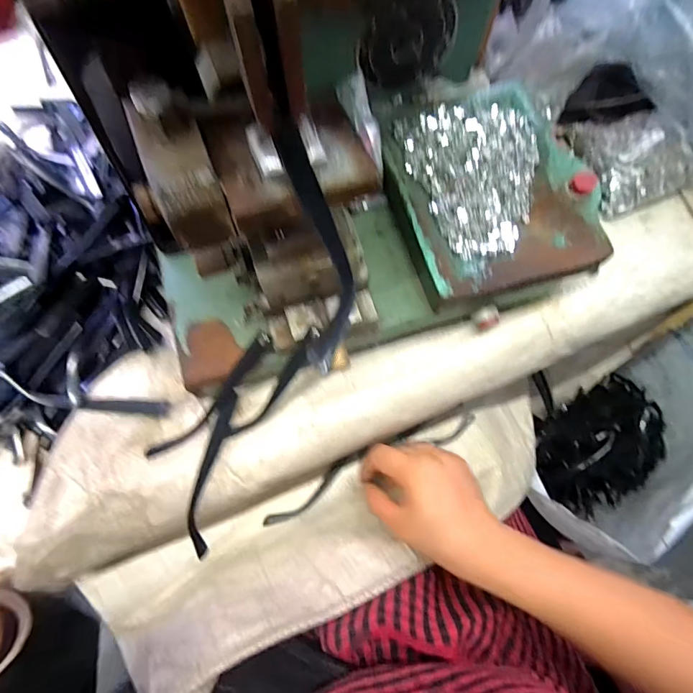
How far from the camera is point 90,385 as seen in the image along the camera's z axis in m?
0.35

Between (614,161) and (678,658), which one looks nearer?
(678,658)

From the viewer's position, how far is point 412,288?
353mm

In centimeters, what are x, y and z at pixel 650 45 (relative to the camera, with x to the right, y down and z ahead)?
(29.6, -29.4, 39.5)

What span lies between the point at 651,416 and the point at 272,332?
3.028 ft

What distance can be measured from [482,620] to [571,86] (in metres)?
0.52

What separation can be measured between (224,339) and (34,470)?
0.665ft

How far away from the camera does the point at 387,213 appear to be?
0.38m

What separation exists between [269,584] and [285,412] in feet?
0.52

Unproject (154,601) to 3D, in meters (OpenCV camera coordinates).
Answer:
(-0.185, 0.246, 0.391)

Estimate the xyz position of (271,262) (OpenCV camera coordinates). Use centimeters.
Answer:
(-4.9, -5.5, 26.2)

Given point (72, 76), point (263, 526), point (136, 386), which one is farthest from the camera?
point (263, 526)

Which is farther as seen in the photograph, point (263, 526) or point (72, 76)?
point (263, 526)

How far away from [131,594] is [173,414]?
7.58 inches

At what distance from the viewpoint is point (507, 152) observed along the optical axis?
36.7 centimetres

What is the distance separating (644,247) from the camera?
0.44 m

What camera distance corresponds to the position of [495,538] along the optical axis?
32.0cm

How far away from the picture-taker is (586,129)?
458 mm

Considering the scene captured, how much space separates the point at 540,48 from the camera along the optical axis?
0.40 m

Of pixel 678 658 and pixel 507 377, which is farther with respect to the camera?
pixel 507 377

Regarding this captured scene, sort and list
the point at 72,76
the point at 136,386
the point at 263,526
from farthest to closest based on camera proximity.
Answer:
the point at 263,526 > the point at 136,386 > the point at 72,76

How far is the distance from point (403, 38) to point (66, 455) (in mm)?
432

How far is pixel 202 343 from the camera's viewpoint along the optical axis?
0.34 meters
